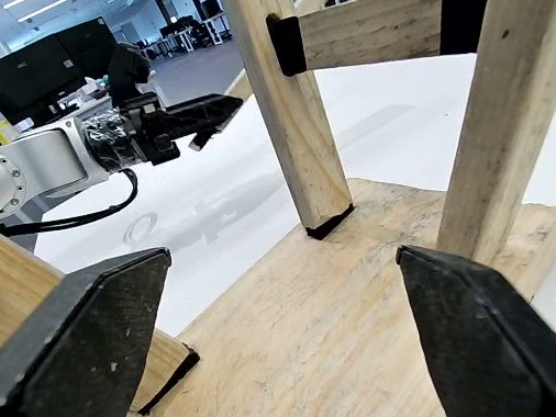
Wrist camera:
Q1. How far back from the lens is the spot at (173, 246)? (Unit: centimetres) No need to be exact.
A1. 36 cm.

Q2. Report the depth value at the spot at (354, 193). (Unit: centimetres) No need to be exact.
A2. 25 cm.

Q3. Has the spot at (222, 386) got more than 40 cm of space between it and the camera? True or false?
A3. False.

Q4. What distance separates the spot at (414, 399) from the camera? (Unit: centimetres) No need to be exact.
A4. 12 cm.

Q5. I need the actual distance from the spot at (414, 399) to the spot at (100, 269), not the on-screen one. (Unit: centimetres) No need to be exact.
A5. 11 cm.

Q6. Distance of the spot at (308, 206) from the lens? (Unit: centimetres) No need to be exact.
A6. 22 cm.

